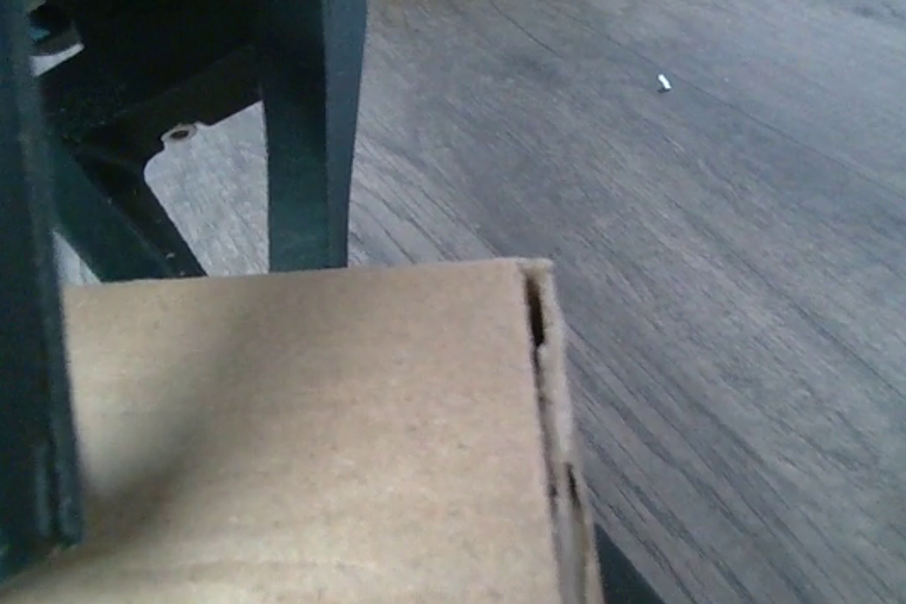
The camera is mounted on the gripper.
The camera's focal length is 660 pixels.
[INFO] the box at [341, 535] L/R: Left
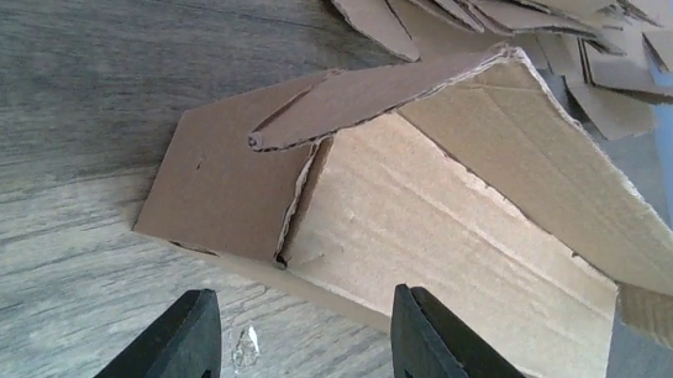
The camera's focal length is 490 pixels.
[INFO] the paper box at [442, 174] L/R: Right
